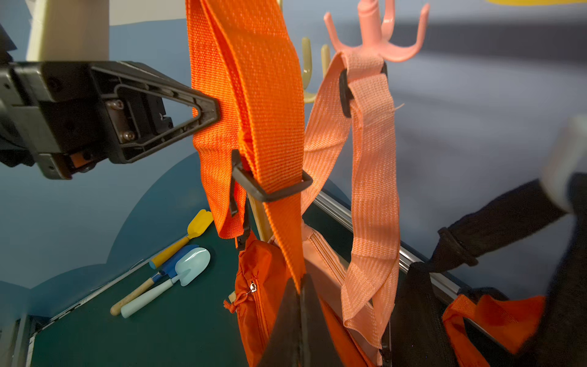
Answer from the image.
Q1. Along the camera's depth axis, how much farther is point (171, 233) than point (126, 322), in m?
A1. 0.179 meters

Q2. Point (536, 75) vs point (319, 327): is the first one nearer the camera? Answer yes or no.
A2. no

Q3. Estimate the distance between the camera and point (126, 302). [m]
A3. 0.491 meters

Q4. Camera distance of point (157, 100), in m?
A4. 0.150 meters

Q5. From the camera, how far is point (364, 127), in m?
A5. 0.138 meters

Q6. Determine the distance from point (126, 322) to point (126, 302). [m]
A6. 0.044 meters

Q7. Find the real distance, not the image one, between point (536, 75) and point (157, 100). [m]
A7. 0.391 meters

